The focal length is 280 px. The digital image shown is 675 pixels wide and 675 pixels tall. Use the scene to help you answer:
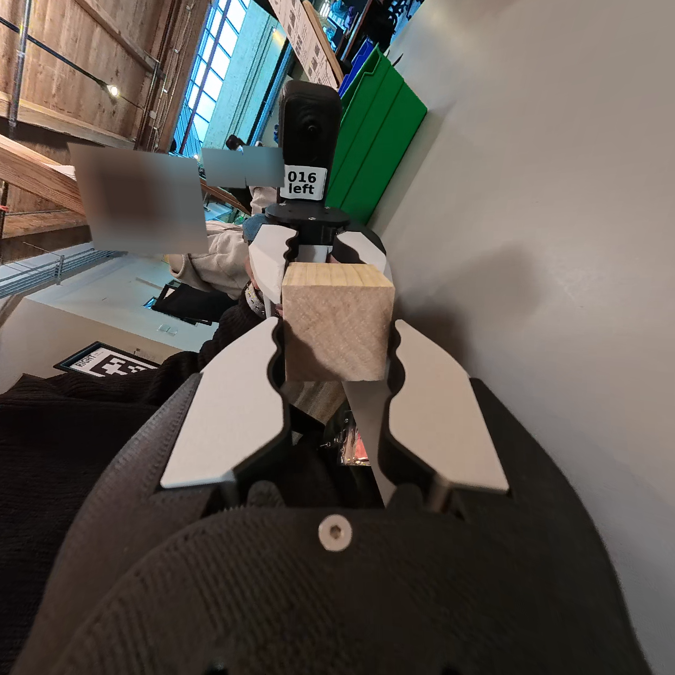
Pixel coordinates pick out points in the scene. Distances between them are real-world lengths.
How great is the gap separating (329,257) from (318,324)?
0.441ft

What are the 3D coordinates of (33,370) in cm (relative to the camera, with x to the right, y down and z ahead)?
(-358.9, 38.4, 334.8)

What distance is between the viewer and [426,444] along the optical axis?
0.233 ft

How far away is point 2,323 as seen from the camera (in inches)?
128.72

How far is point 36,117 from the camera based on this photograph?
2.868m

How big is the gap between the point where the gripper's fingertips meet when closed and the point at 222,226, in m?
1.109

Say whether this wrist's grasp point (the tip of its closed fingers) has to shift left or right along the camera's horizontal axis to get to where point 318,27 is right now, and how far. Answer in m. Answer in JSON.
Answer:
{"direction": "left", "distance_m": 0.058}

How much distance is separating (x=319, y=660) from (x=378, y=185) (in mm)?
479

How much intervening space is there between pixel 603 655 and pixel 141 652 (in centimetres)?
6.5

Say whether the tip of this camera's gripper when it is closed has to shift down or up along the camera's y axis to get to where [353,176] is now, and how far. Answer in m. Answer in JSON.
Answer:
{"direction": "up", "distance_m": 0.225}

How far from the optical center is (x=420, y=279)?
259 mm

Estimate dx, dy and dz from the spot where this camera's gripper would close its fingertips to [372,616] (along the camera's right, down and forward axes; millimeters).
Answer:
(5, 48, -104)

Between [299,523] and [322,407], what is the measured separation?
1.992 metres

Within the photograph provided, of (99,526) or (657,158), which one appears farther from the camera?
(657,158)

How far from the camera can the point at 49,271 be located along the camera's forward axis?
11.467ft

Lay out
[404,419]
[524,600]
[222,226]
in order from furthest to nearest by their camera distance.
[222,226]
[404,419]
[524,600]

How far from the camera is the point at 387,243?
0.355m

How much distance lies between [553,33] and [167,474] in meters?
0.382

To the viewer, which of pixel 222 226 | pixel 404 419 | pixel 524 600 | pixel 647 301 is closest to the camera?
pixel 524 600

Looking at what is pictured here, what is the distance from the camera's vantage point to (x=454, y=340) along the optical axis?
19.6cm

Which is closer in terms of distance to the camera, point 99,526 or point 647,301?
point 99,526

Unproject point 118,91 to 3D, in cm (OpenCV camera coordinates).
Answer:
(-310.4, -349.3, 401.7)

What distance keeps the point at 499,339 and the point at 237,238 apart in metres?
1.052

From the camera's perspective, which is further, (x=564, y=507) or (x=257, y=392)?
(x=257, y=392)

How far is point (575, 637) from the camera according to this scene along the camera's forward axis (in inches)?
1.57

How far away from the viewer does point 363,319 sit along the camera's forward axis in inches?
5.05

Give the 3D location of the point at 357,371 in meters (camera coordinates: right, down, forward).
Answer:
(0.010, 0.017, 0.139)
